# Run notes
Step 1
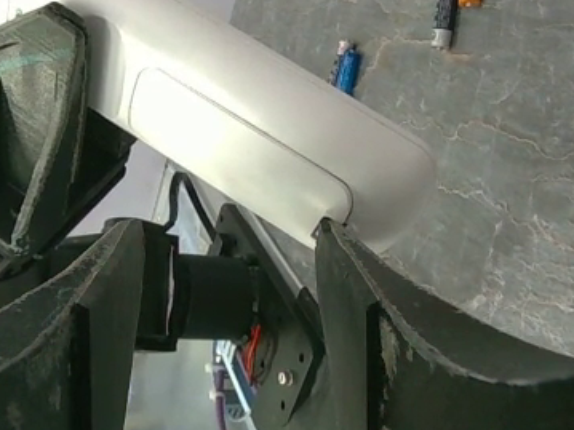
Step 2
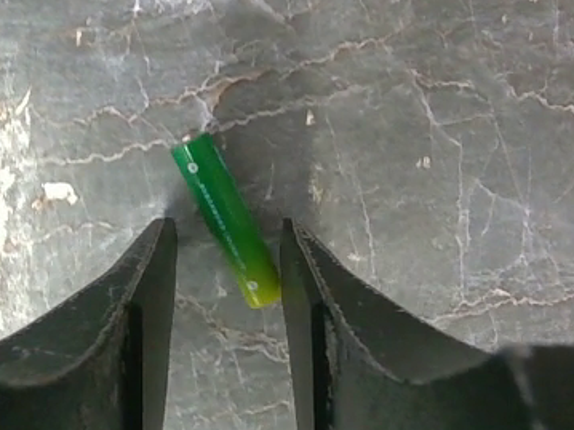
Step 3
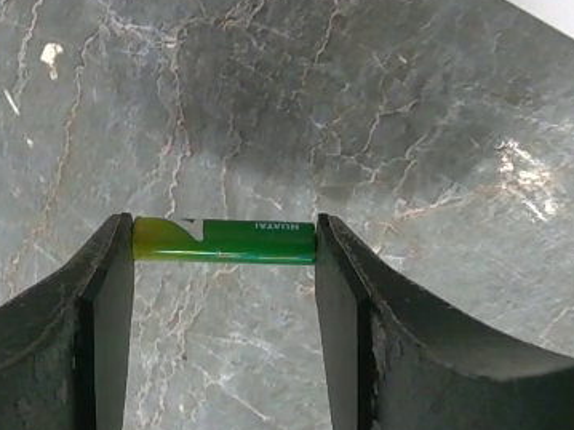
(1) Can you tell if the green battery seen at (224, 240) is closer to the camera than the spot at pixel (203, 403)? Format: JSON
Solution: {"estimate": true}
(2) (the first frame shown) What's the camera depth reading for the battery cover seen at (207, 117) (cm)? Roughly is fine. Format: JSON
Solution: {"estimate_cm": 15}
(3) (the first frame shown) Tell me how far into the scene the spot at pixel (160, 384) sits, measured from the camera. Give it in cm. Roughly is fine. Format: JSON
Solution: {"estimate_cm": 68}
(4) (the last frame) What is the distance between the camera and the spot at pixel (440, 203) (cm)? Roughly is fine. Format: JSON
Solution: {"estimate_cm": 16}
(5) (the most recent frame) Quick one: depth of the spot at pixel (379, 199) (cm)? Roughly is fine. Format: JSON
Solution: {"estimate_cm": 16}
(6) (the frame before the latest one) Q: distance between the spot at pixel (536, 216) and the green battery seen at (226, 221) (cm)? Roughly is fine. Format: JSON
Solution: {"estimate_cm": 8}
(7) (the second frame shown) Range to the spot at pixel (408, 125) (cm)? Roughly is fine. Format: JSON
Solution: {"estimate_cm": 15}
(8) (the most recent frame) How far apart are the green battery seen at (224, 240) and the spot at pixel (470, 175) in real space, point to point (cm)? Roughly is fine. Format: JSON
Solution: {"estimate_cm": 6}
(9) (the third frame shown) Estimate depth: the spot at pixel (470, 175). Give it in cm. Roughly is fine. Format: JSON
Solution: {"estimate_cm": 15}
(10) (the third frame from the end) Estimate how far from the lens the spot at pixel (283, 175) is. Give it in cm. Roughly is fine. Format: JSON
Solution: {"estimate_cm": 15}
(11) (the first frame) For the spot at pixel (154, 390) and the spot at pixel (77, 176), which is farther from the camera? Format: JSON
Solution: {"estimate": "spot at pixel (154, 390)"}
